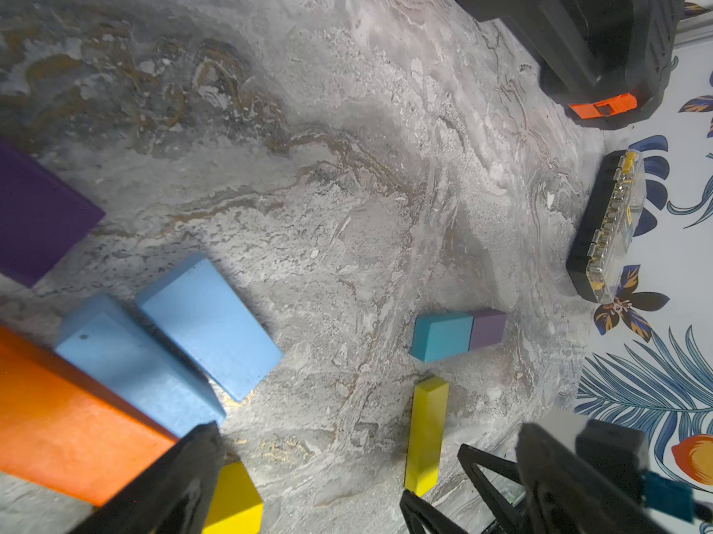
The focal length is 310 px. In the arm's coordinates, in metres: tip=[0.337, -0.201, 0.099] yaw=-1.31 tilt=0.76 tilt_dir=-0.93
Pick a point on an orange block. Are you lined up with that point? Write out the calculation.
Orange block: at (18, 417)
Spot straight below the gripper: (268, 355)
Gap right in the image ≈ -0.080 m
Gap up in the image ≈ 0.007 m (measured in the arm's xy plane; from this camera angle, the point appears below the landing spot)
Image right, in the arm's axes = (cos(yaw), sin(yaw)) = (cos(-1.31), sin(-1.31)) = (0.258, -0.966)
Image up, in the arm's axes = (-sin(yaw), cos(yaw)) = (0.966, 0.258)
Move = gap right * image right + gap up * image up = -0.080 * (0.258, -0.966) + 0.007 * (0.966, 0.258) = (-0.014, 0.079) m
New position = tip + move = (0.337, -0.201) + (-0.014, 0.079) = (0.323, -0.122) m
Length of the move = sqrt((-0.014)^2 + 0.079^2) = 0.080 m
Lined up (within 0.02 m)? 0.080 >= 0.02, so no
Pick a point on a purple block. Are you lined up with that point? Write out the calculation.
Purple block: at (5, 213)
Spot straight below the gripper: (268, 355)
Gap right in the image ≈ -0.073 m
Gap up in the image ≈ 0.065 m
Image right, in the arm's axes = (cos(yaw), sin(yaw)) = (cos(-1.31), sin(-1.31)) = (0.258, -0.966)
Image up, in the arm's axes = (-sin(yaw), cos(yaw)) = (0.966, 0.258)
Move = gap right * image right + gap up * image up = -0.073 * (0.258, -0.966) + 0.065 * (0.966, 0.258) = (0.044, 0.087) m
New position = tip + move = (0.337, -0.201) + (0.044, 0.087) = (0.381, -0.114) m
Length of the move = sqrt(0.044^2 + 0.087^2) = 0.097 m
Lined up (within 0.02 m)? 0.097 >= 0.02, so no
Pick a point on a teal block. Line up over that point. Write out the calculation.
Teal block: at (442, 332)
Spot straight below the gripper: (268, 355)
Gap right in the image ≈ 0.137 m
Gap up in the image ≈ -0.027 m (measured in the arm's xy plane; from this camera angle, the point appears above the landing spot)
Image right, in the arm's axes = (cos(yaw), sin(yaw)) = (cos(-1.31), sin(-1.31)) = (0.258, -0.966)
Image up, in the arm's axes = (-sin(yaw), cos(yaw)) = (0.966, 0.258)
Move = gap right * image right + gap up * image up = 0.137 * (0.258, -0.966) + (-0.027) * (0.966, 0.258) = (0.009, -0.139) m
New position = tip + move = (0.337, -0.201) + (0.009, -0.139) = (0.346, -0.340) m
Length of the move = sqrt(0.009^2 + (-0.139)^2) = 0.139 m
Already lined up (within 0.02 m)? 0.139 >= 0.02, so no
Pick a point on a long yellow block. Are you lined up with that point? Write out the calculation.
Long yellow block: at (433, 390)
Spot straight below the gripper: (268, 355)
Gap right in the image ≈ 0.131 m
Gap up in the image ≈ -0.072 m
Image right, in the arm's axes = (cos(yaw), sin(yaw)) = (cos(-1.31), sin(-1.31)) = (0.258, -0.966)
Image up, in the arm's axes = (-sin(yaw), cos(yaw)) = (0.966, 0.258)
Move = gap right * image right + gap up * image up = 0.131 * (0.258, -0.966) + (-0.072) * (0.966, 0.258) = (-0.036, -0.145) m
New position = tip + move = (0.337, -0.201) + (-0.036, -0.145) = (0.301, -0.346) m
Length of the move = sqrt((-0.036)^2 + (-0.145)^2) = 0.149 m
Lined up (within 0.02 m)? 0.149 >= 0.02, so no
